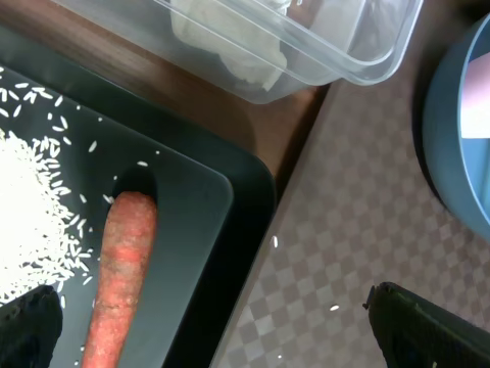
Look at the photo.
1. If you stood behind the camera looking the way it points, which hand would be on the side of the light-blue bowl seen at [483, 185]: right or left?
right
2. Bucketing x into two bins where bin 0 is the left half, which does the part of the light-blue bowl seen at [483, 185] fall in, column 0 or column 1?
column 1
